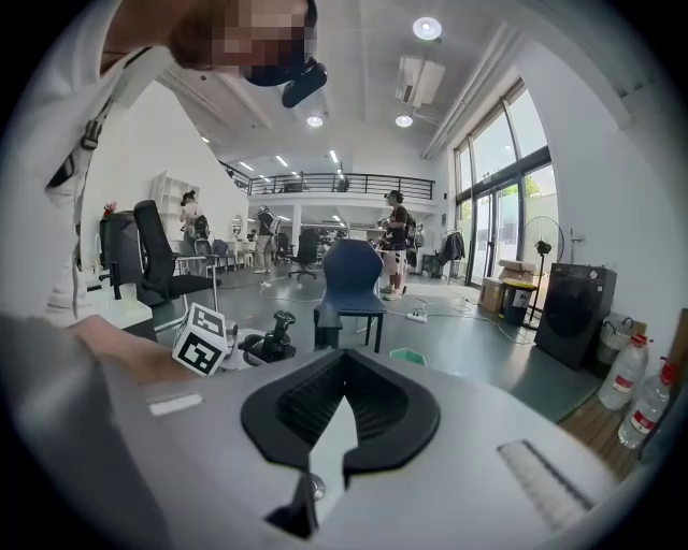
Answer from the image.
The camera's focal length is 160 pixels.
Query: How far away does the surface at (x=295, y=310) sit from the point where this was shot (metres)? No need to be exact.
Result: approx. 1.8 m
Query: Distance between the surface at (x=374, y=255) and the surface at (x=295, y=310) please
Report lengths in metres. No need to be exact.
Result: approx. 1.1 m
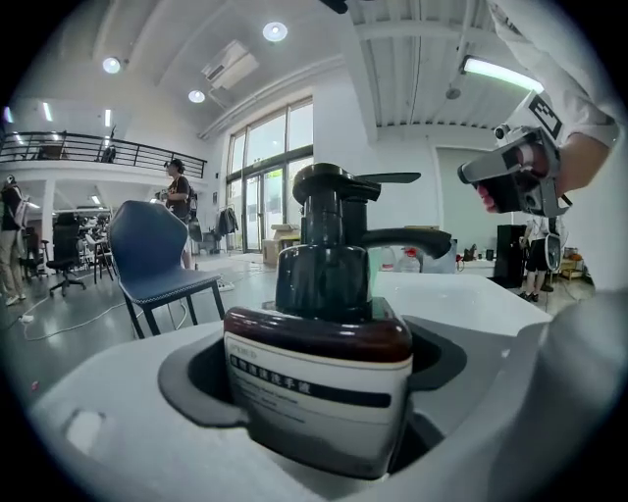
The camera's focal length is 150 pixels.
Query: How far away does the surface at (x=401, y=129) sit from the point where this was shot (metres)? No need to be exact.
Result: approx. 2.1 m
Query: Distance between the surface at (x=250, y=303) and the surface at (x=234, y=350) please
Report lengths in metres. No need to be exact.
Result: approx. 1.3 m
